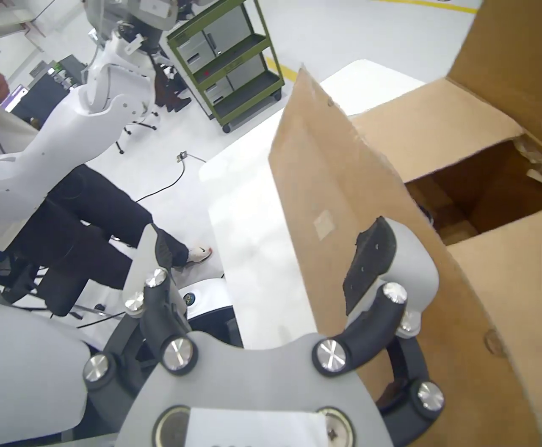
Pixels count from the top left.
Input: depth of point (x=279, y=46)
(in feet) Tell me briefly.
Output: Around 7.2ft.
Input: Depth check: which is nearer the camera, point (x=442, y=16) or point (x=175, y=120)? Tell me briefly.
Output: The closer one is point (x=442, y=16).
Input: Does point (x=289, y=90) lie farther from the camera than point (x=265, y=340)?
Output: yes
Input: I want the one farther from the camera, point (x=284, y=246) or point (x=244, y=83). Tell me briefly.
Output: The farther one is point (x=244, y=83).
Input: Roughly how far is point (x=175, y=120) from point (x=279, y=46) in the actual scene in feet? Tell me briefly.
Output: I get 4.8ft.
